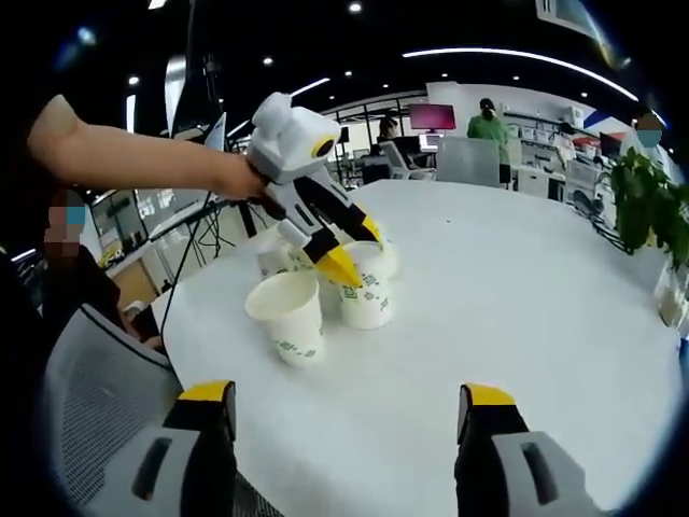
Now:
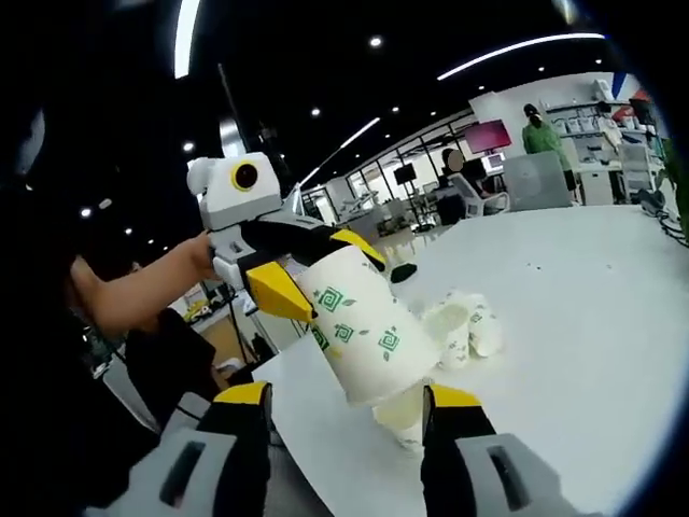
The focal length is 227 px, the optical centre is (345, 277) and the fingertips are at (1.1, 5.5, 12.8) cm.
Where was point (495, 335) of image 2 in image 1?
[395, 265]
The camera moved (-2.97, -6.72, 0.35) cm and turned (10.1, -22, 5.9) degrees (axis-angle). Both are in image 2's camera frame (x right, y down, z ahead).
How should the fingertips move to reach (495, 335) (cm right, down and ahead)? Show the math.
Same point in image 1: (395, 265)
Lens distortion: too large to triangulate
Depth ≈ 27.3 cm
Right of the camera ≈ 22.1 cm
Down from the camera ≈ 8.6 cm
Offset = (right, down, depth) - fingertips = (22.1, 8.6, 27.3) - (1.1, 5.5, 12.8) = (21.0, 3.1, 14.5) cm
Between the fingers? no
